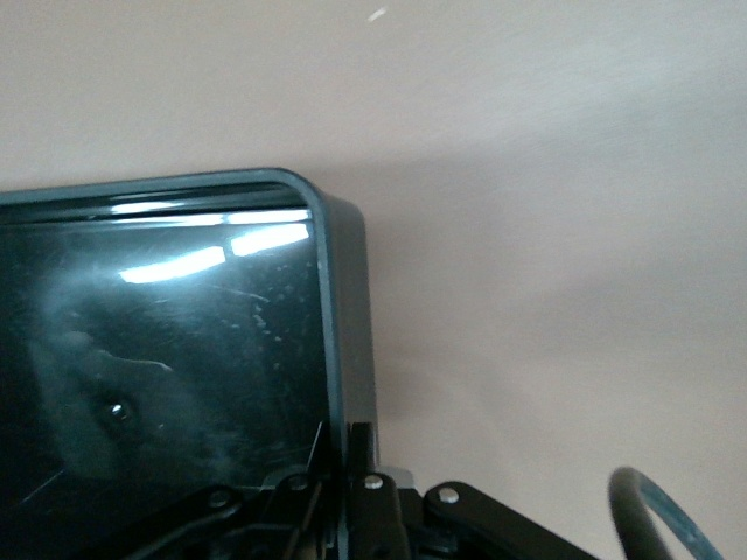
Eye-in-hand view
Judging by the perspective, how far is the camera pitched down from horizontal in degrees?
76°
